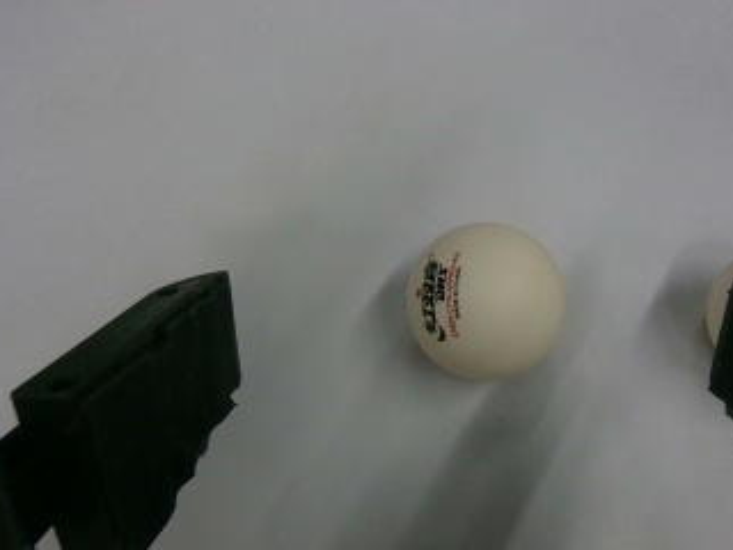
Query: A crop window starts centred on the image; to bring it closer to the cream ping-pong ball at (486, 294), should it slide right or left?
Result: right
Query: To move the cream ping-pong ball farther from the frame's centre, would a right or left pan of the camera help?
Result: left
